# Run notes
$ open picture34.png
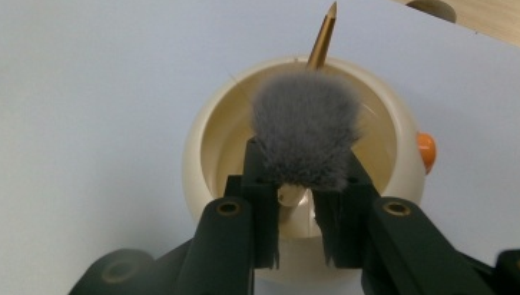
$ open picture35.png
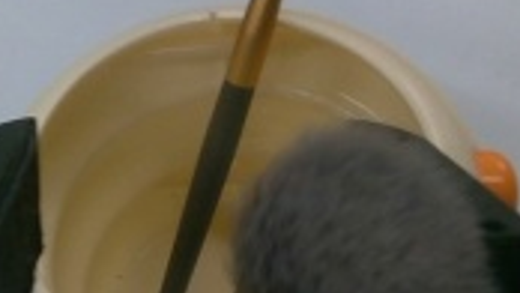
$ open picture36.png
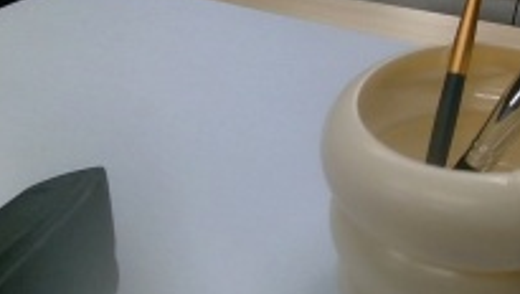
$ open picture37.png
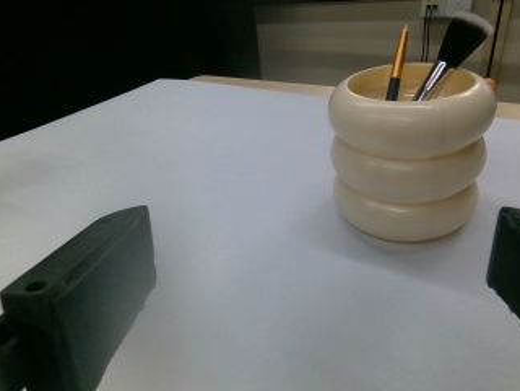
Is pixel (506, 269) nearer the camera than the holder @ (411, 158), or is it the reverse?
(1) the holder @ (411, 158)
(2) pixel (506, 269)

2

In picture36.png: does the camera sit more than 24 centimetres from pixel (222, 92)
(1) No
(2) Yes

2

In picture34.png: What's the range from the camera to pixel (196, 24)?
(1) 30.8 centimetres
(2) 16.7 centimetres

1

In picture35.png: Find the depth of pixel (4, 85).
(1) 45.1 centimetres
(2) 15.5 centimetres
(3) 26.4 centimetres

3

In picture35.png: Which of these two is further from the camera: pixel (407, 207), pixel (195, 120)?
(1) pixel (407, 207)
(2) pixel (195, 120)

2

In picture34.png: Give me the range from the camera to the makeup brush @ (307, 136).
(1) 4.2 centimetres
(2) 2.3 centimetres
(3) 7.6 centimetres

3

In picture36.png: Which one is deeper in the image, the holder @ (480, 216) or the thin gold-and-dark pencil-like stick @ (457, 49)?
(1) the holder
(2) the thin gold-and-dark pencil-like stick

2

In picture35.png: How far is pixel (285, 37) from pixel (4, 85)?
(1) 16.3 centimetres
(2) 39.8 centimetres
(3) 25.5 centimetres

1

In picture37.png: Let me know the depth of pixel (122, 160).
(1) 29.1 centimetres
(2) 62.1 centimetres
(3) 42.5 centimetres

3

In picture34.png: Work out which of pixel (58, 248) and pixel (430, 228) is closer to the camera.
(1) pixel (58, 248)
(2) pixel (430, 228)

2

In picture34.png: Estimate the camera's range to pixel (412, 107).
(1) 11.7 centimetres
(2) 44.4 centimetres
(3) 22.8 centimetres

3

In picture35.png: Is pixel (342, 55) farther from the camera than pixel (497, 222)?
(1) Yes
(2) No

1

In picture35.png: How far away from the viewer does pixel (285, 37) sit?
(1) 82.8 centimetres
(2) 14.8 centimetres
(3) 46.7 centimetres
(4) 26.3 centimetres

2

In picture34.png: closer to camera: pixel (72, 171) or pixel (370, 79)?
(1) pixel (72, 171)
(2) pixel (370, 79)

2

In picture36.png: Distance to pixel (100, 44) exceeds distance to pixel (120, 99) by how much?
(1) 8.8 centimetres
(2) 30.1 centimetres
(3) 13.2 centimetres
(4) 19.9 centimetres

1

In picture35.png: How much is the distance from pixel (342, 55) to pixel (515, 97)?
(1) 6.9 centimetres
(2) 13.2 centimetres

2

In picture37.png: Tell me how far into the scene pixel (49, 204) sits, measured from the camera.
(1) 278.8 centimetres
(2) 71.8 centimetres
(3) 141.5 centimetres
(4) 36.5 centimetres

4

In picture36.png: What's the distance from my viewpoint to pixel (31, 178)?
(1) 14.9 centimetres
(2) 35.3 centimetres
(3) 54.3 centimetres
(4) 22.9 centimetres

2

